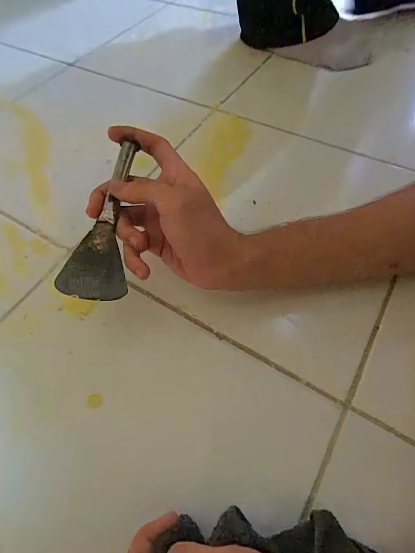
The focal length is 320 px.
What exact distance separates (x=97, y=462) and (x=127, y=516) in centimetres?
4.6

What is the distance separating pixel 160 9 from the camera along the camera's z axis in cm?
68.1

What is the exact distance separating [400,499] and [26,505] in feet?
0.874

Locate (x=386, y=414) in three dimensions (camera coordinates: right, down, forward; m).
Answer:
(0.145, 0.112, 0.261)

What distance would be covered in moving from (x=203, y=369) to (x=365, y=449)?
14.6 centimetres

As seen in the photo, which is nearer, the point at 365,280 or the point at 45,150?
the point at 365,280

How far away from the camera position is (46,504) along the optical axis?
0.238m

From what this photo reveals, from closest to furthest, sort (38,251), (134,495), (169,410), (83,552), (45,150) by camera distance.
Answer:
(83,552) → (134,495) → (169,410) → (38,251) → (45,150)

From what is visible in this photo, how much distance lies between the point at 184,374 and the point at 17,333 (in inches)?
6.21

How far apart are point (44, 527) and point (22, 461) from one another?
0.051 m

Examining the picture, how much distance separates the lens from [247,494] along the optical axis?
0.248m

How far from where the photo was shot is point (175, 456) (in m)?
0.269

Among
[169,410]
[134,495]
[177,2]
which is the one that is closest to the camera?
[134,495]

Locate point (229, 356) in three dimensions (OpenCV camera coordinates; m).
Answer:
(0.020, 0.076, 0.306)

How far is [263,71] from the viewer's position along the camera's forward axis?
1.706 ft

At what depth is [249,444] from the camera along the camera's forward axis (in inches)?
10.81

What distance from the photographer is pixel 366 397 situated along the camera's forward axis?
0.270m

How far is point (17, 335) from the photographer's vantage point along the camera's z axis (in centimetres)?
29.4

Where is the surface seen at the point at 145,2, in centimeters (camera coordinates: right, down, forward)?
(-13.6, -60.5, 71.0)

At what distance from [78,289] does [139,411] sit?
4.83 inches

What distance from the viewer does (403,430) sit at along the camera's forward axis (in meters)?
0.251

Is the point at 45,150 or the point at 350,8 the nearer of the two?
the point at 45,150

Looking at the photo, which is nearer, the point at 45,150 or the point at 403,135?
the point at 45,150
